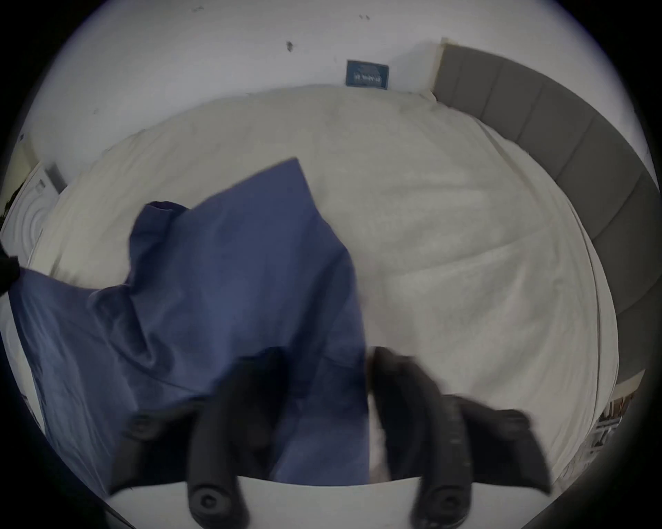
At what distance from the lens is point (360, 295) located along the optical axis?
0.122 meters

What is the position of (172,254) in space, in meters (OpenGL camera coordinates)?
(-0.135, 0.009, -0.132)

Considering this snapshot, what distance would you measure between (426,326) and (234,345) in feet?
0.407

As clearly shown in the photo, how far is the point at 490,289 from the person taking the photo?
12.7cm

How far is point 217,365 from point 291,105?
442 mm

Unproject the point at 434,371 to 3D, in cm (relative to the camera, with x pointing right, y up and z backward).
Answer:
(6.4, -6.7, -10.0)

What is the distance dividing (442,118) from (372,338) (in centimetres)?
53.0

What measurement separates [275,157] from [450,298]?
0.716ft

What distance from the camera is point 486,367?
0.098m

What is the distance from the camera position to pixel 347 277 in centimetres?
12.7

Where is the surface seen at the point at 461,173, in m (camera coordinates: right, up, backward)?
(0.171, 0.120, -0.202)

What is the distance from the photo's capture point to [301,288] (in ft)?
0.412

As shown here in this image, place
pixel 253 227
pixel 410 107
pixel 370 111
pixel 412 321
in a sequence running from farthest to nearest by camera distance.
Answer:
1. pixel 410 107
2. pixel 370 111
3. pixel 253 227
4. pixel 412 321

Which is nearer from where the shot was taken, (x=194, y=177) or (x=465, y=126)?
(x=194, y=177)

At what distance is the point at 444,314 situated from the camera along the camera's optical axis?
117 millimetres

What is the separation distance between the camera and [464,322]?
0.376ft

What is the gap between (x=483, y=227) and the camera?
0.518ft

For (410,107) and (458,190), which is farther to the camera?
(410,107)

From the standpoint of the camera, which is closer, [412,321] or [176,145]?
[412,321]

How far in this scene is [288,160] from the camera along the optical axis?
0.613 ft

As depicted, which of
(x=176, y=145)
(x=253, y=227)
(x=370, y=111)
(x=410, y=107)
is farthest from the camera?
(x=410, y=107)

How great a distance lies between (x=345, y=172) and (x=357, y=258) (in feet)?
0.324

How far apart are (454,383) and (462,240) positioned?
0.117m
